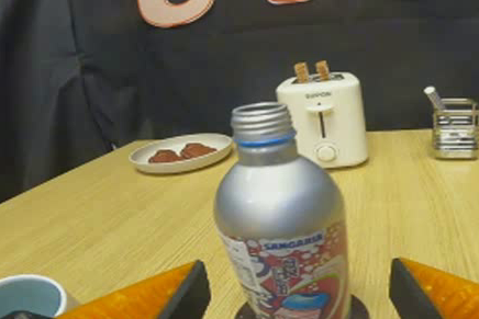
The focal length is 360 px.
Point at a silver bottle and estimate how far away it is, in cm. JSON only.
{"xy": [281, 229], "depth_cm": 17.1}
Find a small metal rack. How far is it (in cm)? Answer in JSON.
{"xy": [456, 129], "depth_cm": 53.9}
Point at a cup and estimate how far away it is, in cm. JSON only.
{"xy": [19, 298], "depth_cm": 15.4}
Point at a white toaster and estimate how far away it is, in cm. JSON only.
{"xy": [324, 118], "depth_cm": 59.2}
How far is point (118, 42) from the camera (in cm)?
100.5
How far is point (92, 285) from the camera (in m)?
0.298
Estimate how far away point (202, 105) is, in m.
1.005
